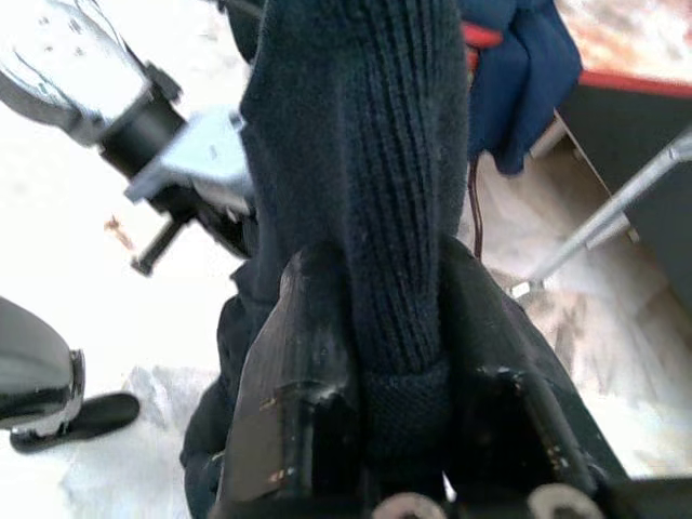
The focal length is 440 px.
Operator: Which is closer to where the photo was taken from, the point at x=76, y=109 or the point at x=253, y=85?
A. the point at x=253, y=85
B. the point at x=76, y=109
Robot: A
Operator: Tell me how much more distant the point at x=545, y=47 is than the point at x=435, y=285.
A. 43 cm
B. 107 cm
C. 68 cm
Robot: A
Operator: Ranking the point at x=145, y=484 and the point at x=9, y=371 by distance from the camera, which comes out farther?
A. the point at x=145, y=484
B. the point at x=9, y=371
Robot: A
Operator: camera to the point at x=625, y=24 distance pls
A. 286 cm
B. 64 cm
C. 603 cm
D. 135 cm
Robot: B
